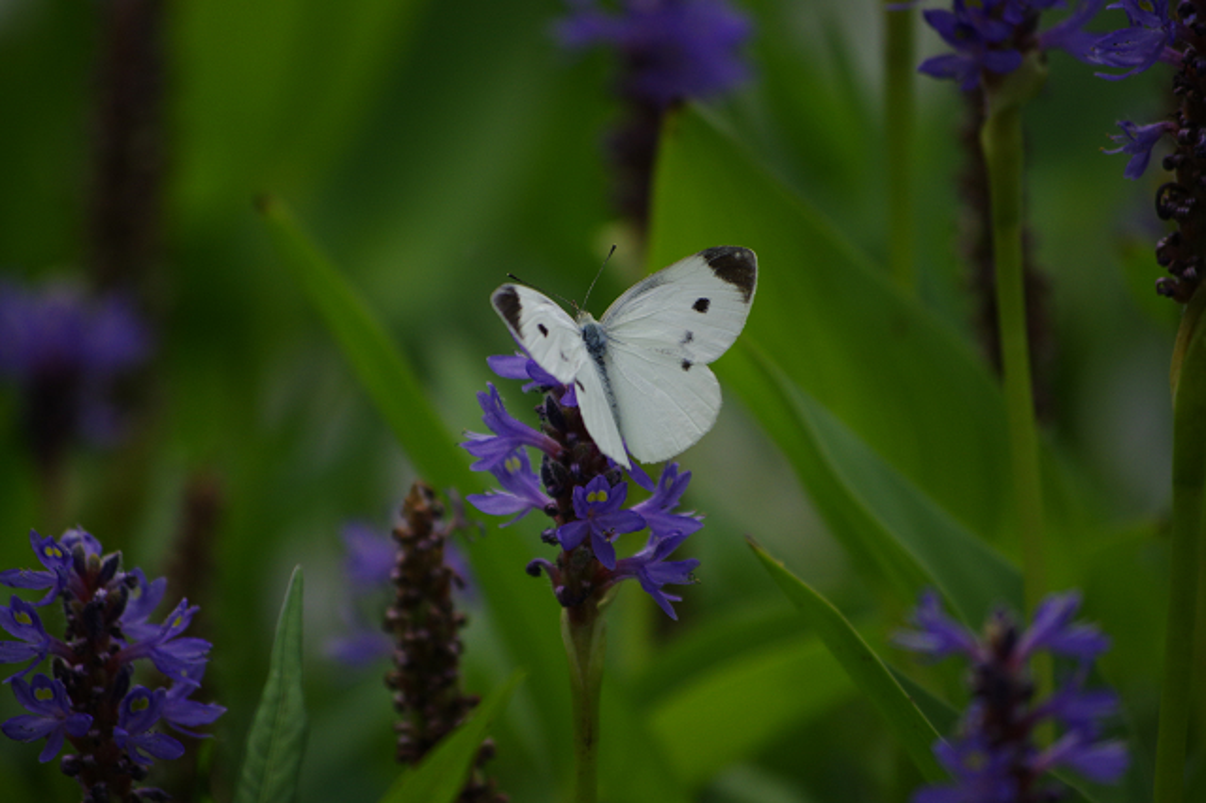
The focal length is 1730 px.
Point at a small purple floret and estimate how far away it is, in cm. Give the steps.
Pixel: (502, 436)
Edge pixels: (468, 432), (560, 449)
Apparent span = sqrt((560 - 468)^2 + (449 - 432)^2) = 94 px
Actual span: about 1.4 cm
Depth = focal length * actual span / apparent span = 1730 * 1.4 / 94 = 25.8 cm
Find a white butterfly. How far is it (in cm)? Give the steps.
Pixel: (643, 351)
Edge pixels: (556, 379), (749, 313)
Apparent span = sqrt((749 - 556)^2 + (379 - 313)^2) = 204 px
Actual span: about 3.3 cm
Depth = focal length * actual span / apparent span = 1730 * 3.3 / 204 = 28.0 cm
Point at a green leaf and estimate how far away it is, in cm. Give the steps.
Pixel: (438, 468)
Edge pixels: (272, 200), (566, 754)
Apparent span = sqrt((566 - 272)^2 + (754 - 200)^2) = 627 px
Actual span: about 12.1 cm
Depth = focal length * actual span / apparent span = 1730 * 12.1 / 627 = 33.4 cm
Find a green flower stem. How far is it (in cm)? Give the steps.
Pixel: (1014, 340)
Edge pixels: (999, 106), (1033, 607)
Apparent span = sqrt((1033 - 999)^2 + (607 - 106)^2) = 502 px
Actual span: about 8.8 cm
Depth = focal length * actual span / apparent span = 1730 * 8.8 / 502 = 30.3 cm
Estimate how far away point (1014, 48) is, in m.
0.293
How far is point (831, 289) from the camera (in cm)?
36.1
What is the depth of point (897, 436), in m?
0.370
